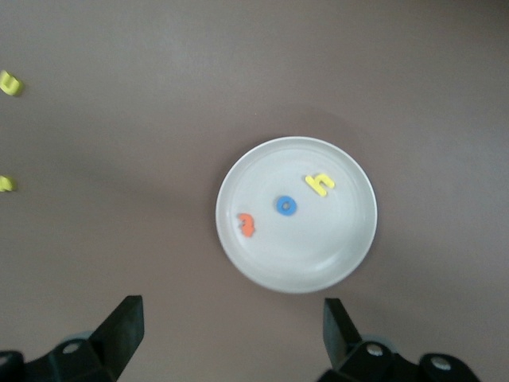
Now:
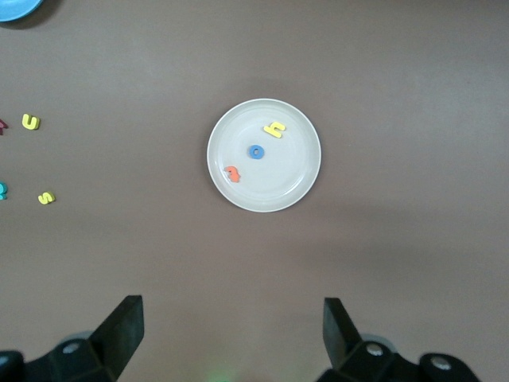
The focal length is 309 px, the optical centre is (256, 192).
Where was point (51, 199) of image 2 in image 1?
[10, 187]
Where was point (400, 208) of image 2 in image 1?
[459, 335]
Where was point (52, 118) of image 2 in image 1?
[40, 87]
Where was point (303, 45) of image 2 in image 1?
[391, 82]
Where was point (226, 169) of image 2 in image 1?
[239, 216]
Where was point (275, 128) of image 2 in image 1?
[321, 182]
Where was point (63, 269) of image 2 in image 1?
[1, 276]
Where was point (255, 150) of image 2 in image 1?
[285, 204]
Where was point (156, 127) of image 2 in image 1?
[164, 135]
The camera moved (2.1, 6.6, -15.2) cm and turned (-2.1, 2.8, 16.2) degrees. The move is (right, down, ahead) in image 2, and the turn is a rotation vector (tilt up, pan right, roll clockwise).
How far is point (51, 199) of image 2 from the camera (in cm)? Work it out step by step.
In image 1: (10, 187)
Lens distortion: small
With the camera's turn undone = (10, 187) rotated by (2.1, -2.8, -16.2) degrees = (-8, 249)
Parallax in x = -8 − 51 = -59 px
Pixels from centre = -8 − 256 = -264 px
Depth = (focal length × move right − pixels from centre × move ahead) ÷ parallax = (309 × 2.1 − (-264) × (-15.2)) ÷ (-59) = (648.9 − 4012.8) ÷ (-59) = -3363.9 ÷ (-59) = 57.0 cm
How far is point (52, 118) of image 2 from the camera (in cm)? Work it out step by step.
In image 1: (40, 87)
Lens distortion: small
With the camera's turn undone = (40, 87) rotated by (2.1, -2.8, -16.2) degrees = (-9, 140)
Parallax in x = -9 − 52 = -61 px
Pixels from centre = -9 − 256 = -265 px
Depth = (focal length × move right − pixels from centre × move ahead) ÷ parallax = (309 × 2.1 − (-265) × (-15.2)) ÷ (-61) = (648.9 − 4028) ÷ (-61) = -3379.1 ÷ (-61) = 55.4 cm
